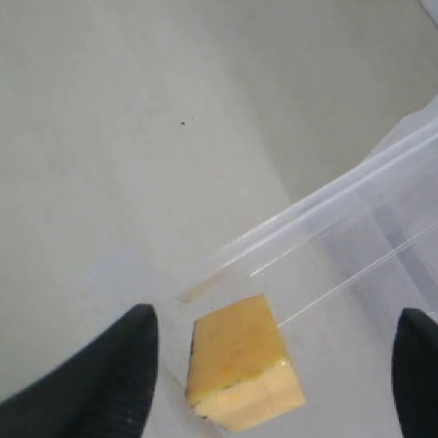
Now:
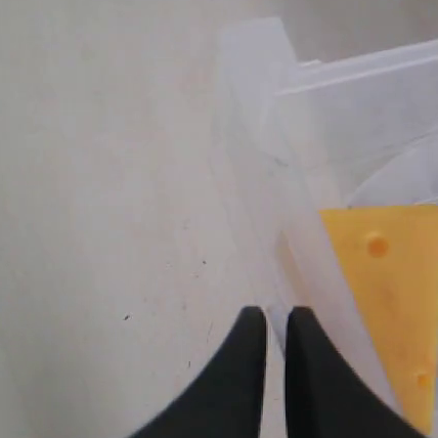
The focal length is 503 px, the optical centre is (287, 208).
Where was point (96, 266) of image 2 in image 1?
[85, 333]
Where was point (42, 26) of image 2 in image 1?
[2, 111]
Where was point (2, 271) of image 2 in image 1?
[2, 353]
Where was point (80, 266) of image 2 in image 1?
[70, 336]
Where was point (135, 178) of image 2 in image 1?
[109, 244]
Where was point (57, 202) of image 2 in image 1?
[41, 280]
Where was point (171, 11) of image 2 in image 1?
[121, 71]
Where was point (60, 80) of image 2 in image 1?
[27, 162]
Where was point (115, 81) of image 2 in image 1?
[77, 152]
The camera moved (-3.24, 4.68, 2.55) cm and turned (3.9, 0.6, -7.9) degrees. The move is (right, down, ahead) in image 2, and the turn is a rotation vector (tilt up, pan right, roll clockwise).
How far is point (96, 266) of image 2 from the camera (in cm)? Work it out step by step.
Same point in image 1: (85, 333)
Lens distortion: small
Corrected for the turn = (85, 333) rotated by (-3.9, -0.6, 7.9) degrees = (57, 340)
Disparity in y = 340 − 266 = 74 px
Pixels from centre = 340 − 208 = 132 px
Depth = (focal length × move down − pixels from centre × move ahead) ÷ disparity = (503 × 4.68 − 132 × 2.55) ÷ 74 = (2354.04 − 336.6) ÷ 74 = 2017.44 ÷ 74 = 27.3 cm
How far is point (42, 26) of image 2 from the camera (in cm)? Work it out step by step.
Same point in image 1: (2, 111)
Lens distortion: small
Corrected for the turn = (2, 111) rotated by (-3.9, -0.6, 7.9) degrees = (12, 107)
Disparity in y = 107 − 26 = 81 px
Pixels from centre = 107 − 208 = -101 px
Depth = (focal length × move down − pixels from centre × move ahead) ÷ disparity = (503 × 4.68 − (-101) × 2.55) ÷ 81 = (2354.04 − (-257.55)) ÷ 81 = 2611.59 ÷ 81 = 32.2 cm
